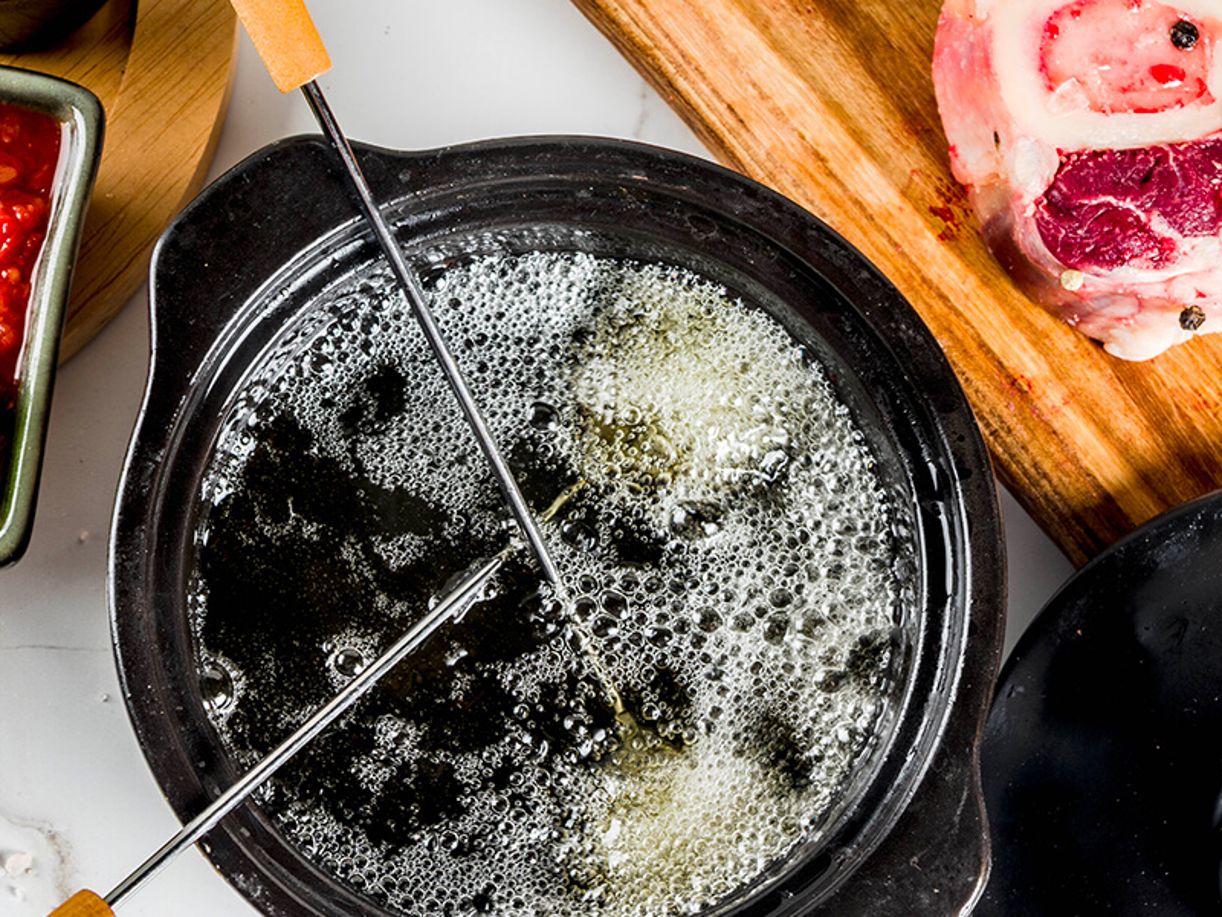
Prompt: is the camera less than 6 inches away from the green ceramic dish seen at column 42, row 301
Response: no

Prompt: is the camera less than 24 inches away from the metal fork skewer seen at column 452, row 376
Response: yes

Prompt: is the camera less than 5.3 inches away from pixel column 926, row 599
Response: no

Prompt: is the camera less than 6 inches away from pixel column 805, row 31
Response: no

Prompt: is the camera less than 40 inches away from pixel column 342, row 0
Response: yes

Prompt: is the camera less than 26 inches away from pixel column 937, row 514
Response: yes

